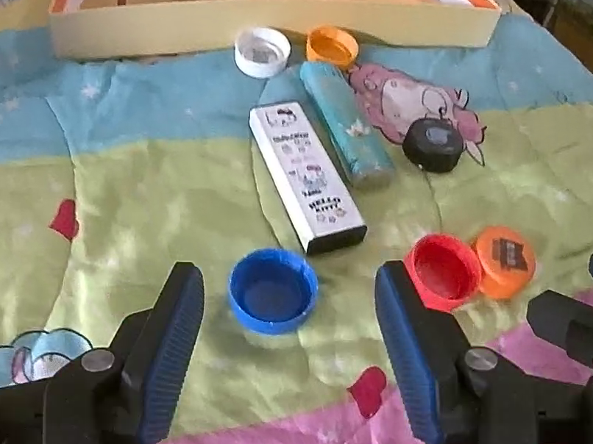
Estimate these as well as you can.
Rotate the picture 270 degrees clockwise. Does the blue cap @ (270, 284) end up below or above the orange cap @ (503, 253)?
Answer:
below
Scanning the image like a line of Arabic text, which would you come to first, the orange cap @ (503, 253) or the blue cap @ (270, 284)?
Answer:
the orange cap
